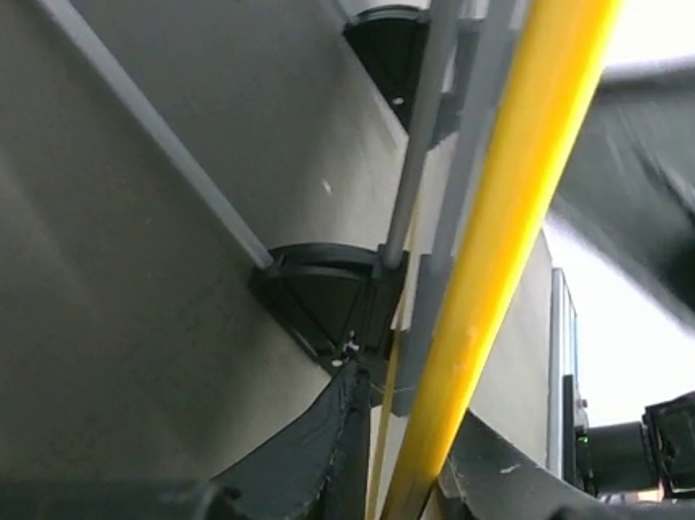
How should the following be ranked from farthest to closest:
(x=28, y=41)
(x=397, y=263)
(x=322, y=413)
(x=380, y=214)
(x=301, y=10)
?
1. (x=380, y=214)
2. (x=301, y=10)
3. (x=397, y=263)
4. (x=28, y=41)
5. (x=322, y=413)

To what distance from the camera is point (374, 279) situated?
0.574 ft

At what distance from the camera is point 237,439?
158mm

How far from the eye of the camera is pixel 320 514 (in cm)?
7.0

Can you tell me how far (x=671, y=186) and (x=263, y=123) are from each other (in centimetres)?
12.3

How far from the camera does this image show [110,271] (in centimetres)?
13.4

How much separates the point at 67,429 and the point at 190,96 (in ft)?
0.311

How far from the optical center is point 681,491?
1.642 ft

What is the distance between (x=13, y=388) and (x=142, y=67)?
86 millimetres

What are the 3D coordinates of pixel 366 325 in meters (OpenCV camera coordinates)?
(0.006, 0.019, 0.183)

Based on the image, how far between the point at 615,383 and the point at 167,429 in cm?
85.3

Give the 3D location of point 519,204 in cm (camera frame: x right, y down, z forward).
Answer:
(1.7, -0.5, 6.2)

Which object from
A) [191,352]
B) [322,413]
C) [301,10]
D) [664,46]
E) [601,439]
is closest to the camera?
[322,413]

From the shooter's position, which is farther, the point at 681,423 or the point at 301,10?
the point at 681,423

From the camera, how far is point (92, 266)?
13.1 cm

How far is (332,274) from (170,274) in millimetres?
44

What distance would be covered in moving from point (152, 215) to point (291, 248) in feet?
0.145

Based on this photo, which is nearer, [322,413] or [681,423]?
[322,413]

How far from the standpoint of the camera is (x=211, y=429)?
0.494ft

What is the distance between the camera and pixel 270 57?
22.3 cm

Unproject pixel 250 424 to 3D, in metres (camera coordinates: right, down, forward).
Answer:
(-0.025, 0.043, 0.164)

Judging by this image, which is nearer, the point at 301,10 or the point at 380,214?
the point at 301,10

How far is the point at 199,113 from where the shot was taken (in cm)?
17.7
